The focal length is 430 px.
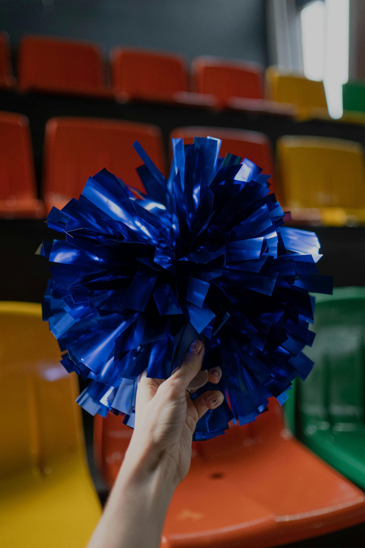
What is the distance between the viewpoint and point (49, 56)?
7.02 ft

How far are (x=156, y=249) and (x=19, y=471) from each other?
1.82ft

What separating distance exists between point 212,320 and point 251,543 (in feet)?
1.43

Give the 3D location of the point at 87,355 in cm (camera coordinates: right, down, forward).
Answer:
(-7, 6, 31)

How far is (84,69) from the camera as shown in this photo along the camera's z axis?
219 cm

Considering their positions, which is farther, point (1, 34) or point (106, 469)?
point (1, 34)

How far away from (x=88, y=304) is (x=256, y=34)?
4013 mm

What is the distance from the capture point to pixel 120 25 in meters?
3.25

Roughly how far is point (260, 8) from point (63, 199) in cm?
335

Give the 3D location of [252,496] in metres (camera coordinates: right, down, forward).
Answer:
(0.11, 0.34, 0.66)

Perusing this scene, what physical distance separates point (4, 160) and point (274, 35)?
124 inches

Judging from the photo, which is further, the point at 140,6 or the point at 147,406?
the point at 140,6

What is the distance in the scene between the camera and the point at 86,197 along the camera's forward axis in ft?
1.01

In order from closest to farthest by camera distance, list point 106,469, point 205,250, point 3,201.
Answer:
1. point 205,250
2. point 106,469
3. point 3,201

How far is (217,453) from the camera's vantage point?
0.79 meters

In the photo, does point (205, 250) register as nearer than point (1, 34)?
Yes

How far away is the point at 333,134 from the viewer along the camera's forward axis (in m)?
1.94

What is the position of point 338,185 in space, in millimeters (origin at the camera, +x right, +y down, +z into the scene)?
(617, -352, 1715)

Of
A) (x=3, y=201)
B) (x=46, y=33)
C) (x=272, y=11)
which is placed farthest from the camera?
(x=272, y=11)

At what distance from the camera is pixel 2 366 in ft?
2.21

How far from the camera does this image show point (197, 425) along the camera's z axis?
35 centimetres

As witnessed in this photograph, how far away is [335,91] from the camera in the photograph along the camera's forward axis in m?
3.25

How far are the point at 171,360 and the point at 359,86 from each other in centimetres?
265
